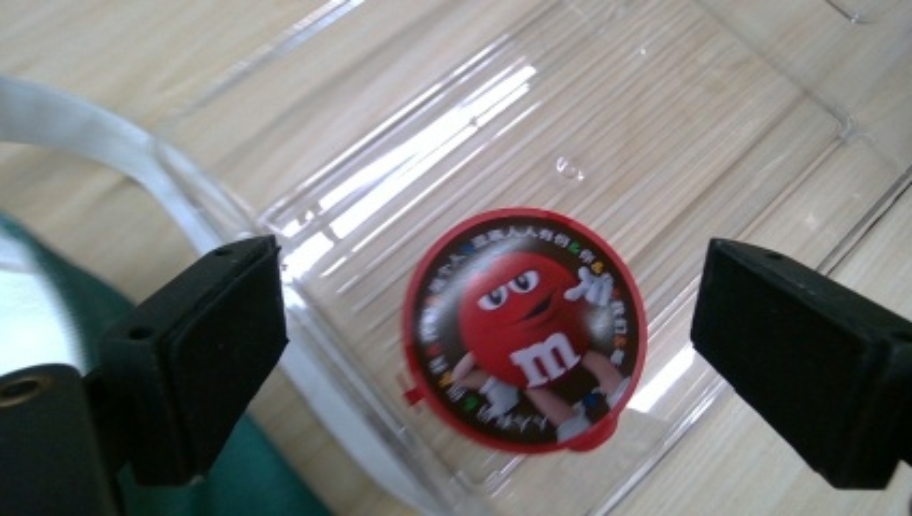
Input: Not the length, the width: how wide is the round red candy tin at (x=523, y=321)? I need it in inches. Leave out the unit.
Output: 2.5
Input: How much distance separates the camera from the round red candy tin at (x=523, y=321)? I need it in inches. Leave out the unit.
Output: 4.8
